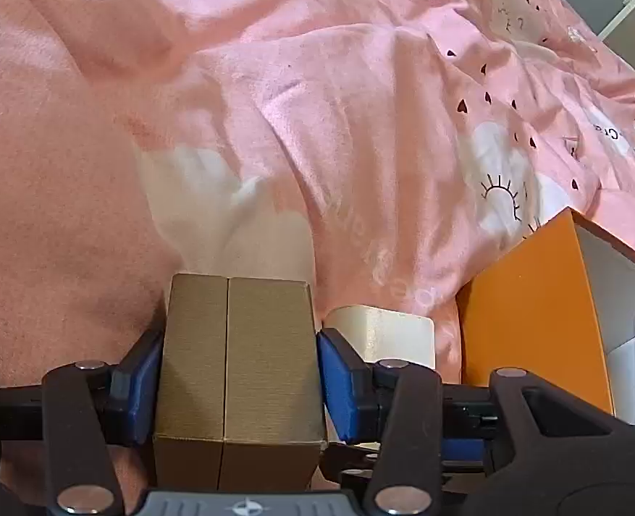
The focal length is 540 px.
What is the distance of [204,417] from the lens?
0.391 ft

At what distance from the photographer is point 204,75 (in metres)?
0.29

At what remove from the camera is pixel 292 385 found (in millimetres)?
130

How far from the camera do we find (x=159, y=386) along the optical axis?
12.3 centimetres

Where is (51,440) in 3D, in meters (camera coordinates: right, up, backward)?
(-0.039, -0.028, -0.071)

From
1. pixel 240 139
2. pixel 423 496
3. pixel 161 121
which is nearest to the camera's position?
pixel 423 496

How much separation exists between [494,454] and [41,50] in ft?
0.56

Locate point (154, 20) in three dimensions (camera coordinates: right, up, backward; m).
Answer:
(-0.094, 0.141, -0.289)

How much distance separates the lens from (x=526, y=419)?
0.08m

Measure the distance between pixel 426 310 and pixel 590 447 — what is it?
27.7 cm

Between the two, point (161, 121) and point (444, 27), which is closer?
point (161, 121)

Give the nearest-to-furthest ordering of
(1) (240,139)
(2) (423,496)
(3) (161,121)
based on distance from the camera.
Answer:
(2) (423,496)
(3) (161,121)
(1) (240,139)

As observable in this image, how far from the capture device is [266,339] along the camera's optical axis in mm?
139

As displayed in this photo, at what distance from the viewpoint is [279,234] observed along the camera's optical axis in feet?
0.81

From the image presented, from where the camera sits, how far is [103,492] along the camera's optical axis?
62 millimetres

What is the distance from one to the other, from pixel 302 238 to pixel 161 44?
0.464 feet

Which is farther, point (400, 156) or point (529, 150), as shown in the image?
point (529, 150)

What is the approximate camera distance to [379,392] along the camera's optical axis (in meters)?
0.11

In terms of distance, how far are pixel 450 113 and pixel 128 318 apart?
1.227ft

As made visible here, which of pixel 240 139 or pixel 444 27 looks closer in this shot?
pixel 240 139

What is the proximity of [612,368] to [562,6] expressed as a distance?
981mm

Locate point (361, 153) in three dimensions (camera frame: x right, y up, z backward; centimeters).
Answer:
(2.8, 6.4, -32.8)

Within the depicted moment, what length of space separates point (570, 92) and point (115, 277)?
89.5cm
